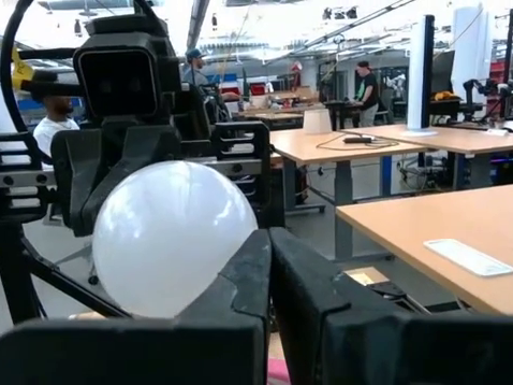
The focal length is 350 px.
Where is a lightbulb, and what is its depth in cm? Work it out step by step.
Location: (174, 239)
Endpoints: (111, 297), (216, 171)
Span in the image = √((216 - 111)² + (297 - 171)²) = 164 px
Real span ≈ 5.6 cm
Depth = focal length · real span / span in the image = 350 · 5.6 / 164 = 12.0 cm
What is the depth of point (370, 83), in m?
4.427
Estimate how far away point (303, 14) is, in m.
4.662
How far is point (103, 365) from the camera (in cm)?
3.4
